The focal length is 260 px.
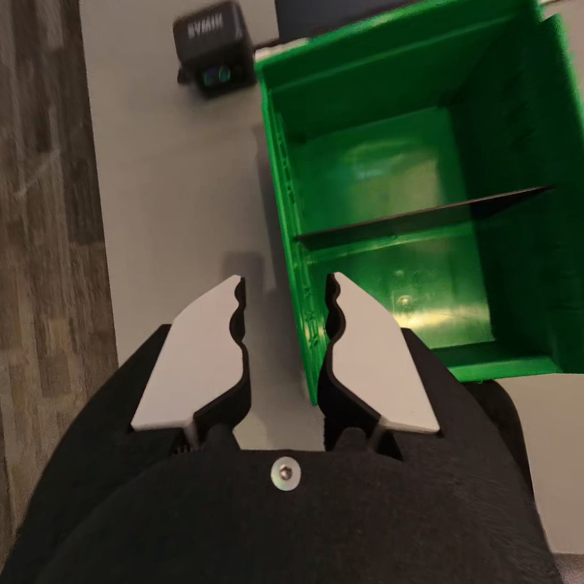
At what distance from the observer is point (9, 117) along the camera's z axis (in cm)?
129.0

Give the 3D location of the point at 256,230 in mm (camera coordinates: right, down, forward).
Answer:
(-43, -75, 310)

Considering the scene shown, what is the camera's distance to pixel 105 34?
0.35 metres

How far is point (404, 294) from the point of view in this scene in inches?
11.00

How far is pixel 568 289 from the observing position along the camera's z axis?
195 millimetres

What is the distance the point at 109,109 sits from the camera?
345 millimetres

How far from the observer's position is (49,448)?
1.21 meters

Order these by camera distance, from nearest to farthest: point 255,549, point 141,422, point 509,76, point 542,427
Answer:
point 255,549
point 141,422
point 509,76
point 542,427

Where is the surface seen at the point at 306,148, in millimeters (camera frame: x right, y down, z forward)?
(17, -170, 301)

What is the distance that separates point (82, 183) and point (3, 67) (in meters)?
0.81

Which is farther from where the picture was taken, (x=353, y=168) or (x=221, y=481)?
(x=353, y=168)

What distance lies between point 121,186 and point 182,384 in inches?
14.70

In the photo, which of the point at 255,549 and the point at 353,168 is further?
the point at 353,168

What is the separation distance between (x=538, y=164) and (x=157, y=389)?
296mm

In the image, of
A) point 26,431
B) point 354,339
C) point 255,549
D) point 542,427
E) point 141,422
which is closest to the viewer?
point 255,549

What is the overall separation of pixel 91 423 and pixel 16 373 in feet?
5.93

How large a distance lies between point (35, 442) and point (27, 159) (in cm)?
139.6

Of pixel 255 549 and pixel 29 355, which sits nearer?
pixel 255 549

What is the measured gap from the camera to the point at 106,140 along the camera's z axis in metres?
0.34

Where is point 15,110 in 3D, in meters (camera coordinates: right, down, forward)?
(-1.401, -0.923, 1.285)

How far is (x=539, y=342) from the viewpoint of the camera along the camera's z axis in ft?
0.74

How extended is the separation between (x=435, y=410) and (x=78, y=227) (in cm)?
158.7

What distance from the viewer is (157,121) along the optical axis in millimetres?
334
